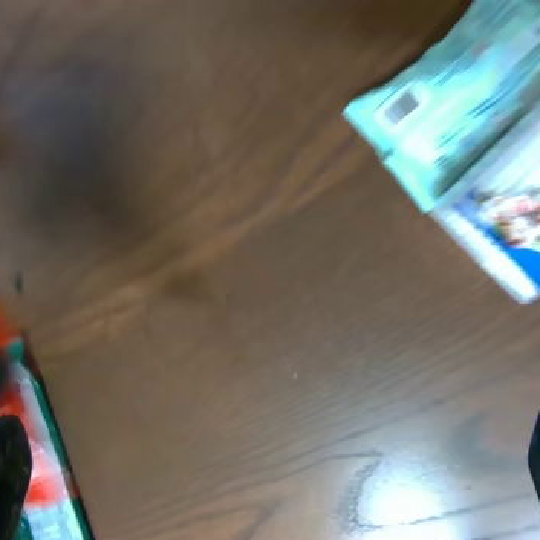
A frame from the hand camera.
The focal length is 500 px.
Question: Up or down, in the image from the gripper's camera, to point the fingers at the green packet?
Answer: Up.

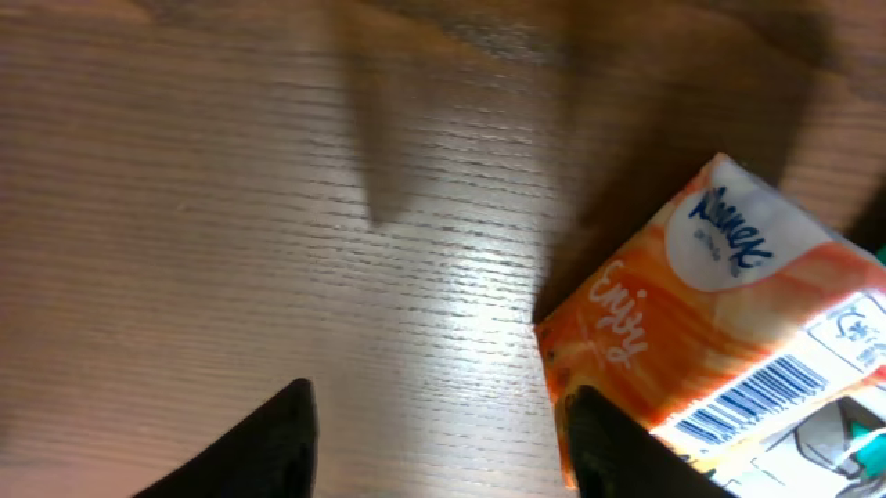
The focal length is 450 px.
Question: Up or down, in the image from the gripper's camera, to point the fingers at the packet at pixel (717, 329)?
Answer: Up.

